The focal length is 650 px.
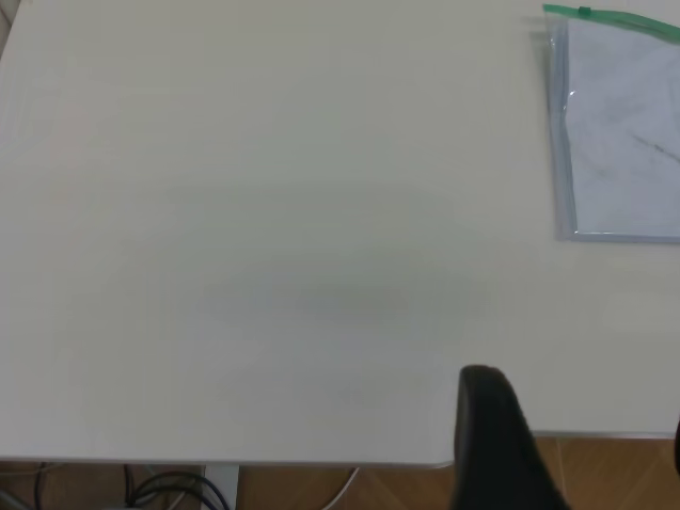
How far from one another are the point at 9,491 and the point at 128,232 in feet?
2.932

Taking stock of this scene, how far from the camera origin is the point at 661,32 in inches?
24.54

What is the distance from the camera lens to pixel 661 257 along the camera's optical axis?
52.8 centimetres

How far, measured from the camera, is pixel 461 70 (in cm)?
60.5

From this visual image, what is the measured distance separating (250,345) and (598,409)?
260mm

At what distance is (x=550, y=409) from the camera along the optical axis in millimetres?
477

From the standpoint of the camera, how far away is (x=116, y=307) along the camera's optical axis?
0.502m

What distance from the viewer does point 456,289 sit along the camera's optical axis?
514 mm

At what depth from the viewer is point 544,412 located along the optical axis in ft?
1.561

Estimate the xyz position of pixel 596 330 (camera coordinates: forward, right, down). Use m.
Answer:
(0.502, 0.196, 0.058)

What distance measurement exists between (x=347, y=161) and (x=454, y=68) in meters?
0.142

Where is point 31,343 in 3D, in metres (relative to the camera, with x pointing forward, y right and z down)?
(0.490, -0.228, 0.065)

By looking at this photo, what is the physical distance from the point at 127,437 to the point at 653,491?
1.148m

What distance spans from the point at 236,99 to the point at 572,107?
0.299 m

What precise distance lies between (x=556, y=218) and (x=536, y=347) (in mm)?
115

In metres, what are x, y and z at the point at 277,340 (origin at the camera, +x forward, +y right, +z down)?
(0.494, -0.048, 0.065)

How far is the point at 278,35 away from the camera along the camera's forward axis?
2.027ft

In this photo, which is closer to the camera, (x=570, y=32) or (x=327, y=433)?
(x=327, y=433)

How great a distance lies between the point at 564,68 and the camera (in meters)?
0.603
